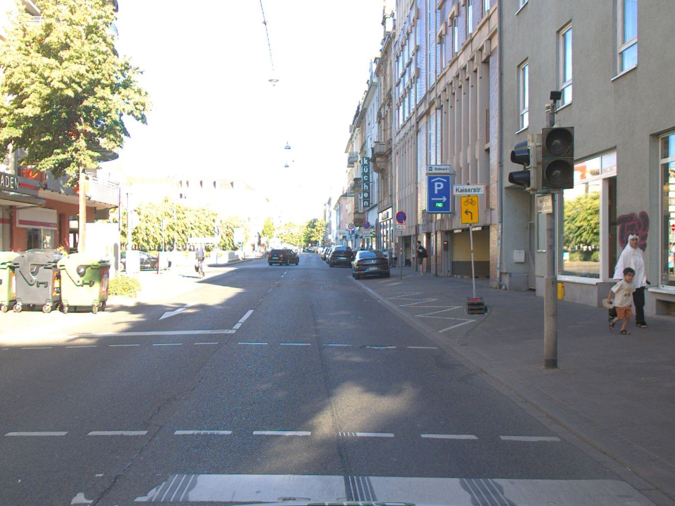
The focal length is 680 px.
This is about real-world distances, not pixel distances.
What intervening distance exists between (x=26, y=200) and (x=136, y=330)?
50.6ft

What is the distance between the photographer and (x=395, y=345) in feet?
36.9

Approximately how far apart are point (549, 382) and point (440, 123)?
26.9 metres

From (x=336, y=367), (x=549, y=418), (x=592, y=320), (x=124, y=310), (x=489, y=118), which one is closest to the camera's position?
(x=549, y=418)

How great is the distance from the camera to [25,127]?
21.7 meters

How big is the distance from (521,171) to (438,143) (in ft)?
84.6

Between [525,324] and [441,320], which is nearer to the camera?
[525,324]

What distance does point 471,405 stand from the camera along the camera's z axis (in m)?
7.06

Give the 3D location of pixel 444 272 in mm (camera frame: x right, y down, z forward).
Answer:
(5264, 907, 33652)

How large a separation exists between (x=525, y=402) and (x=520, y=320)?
6547 mm

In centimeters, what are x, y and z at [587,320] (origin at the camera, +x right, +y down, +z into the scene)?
(469, 121, 1289)

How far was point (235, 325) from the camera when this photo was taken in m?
13.5

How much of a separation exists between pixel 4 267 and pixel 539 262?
14.0 meters

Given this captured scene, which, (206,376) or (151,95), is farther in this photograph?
(151,95)

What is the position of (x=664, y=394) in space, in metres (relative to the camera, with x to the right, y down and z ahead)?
(3.29, 1.36, 6.91)

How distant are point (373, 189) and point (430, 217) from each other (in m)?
31.7

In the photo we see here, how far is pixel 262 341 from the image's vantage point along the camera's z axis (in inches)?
441

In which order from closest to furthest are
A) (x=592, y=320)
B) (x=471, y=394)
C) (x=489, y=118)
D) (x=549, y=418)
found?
(x=549, y=418) → (x=471, y=394) → (x=592, y=320) → (x=489, y=118)

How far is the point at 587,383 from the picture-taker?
306 inches

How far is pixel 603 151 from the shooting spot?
15164 millimetres

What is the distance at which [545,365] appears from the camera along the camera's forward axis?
8.98 metres

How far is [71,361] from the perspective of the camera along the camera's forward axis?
949cm

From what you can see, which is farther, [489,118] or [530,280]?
[489,118]
